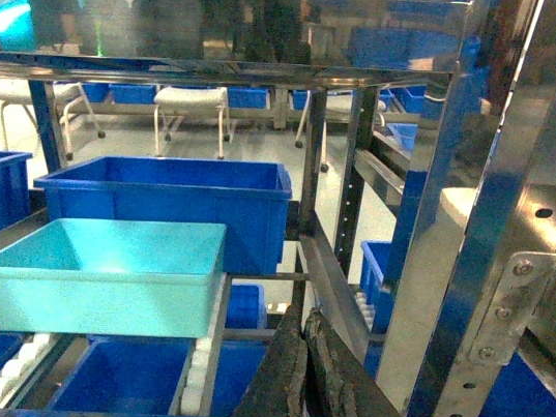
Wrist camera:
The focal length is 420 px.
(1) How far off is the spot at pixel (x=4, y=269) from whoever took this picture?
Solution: 54cm.
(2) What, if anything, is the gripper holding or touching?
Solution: The gripper does not appear to be holding anything.
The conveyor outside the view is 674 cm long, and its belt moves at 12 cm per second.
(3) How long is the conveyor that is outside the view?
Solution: 674 cm
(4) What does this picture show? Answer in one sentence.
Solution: A metal rack with roller tracks holds a pale teal plastic bin and several blue ones, with a dark gripper at the bottom edge of the view.
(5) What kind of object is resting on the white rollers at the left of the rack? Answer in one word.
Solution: Bin
